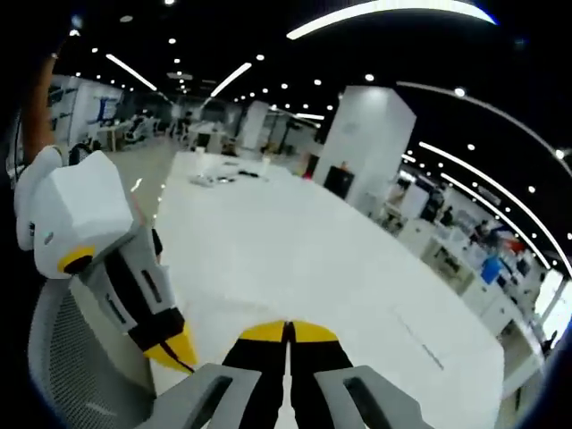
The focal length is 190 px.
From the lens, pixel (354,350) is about 310 mm away.
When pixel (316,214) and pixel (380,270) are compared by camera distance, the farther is pixel (316,214).
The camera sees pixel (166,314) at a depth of 114 mm.
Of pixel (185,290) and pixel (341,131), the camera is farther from pixel (341,131).
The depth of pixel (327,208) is 1070 mm.
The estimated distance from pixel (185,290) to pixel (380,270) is 634 mm.
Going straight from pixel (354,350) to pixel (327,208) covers 847 mm.
